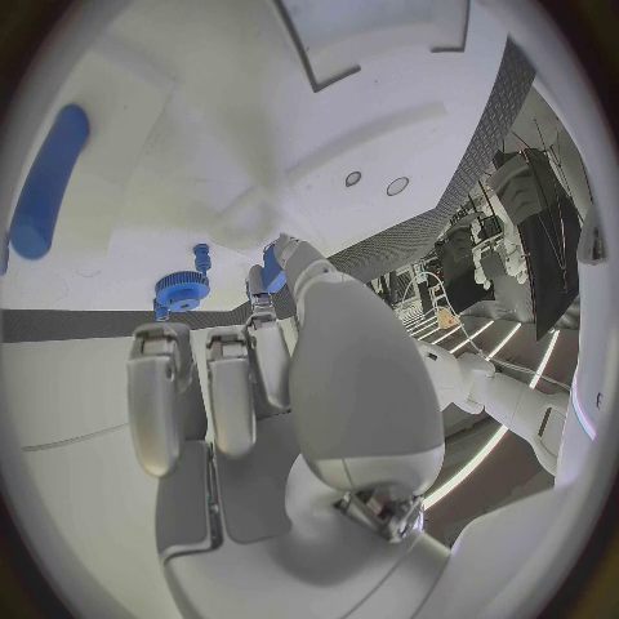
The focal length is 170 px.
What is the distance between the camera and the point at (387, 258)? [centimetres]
39 cm
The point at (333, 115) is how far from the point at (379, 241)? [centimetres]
24 cm
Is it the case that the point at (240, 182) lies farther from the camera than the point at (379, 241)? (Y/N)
N
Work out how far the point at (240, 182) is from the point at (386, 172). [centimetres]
11 cm
